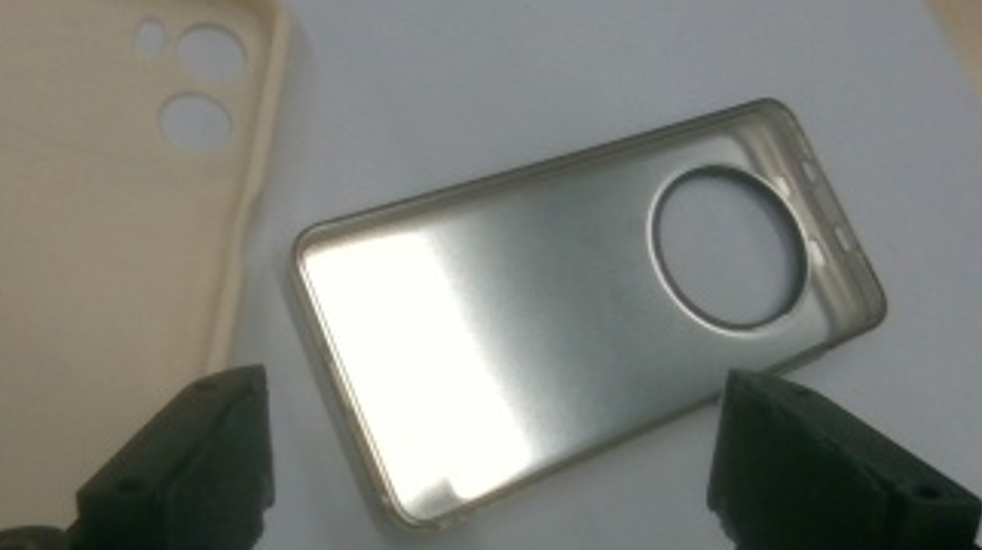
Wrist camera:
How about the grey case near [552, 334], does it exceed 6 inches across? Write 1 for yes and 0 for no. 0
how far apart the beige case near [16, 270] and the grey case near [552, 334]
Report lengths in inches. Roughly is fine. 5 inches
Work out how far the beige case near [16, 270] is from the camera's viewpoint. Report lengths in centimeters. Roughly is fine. 15 centimeters
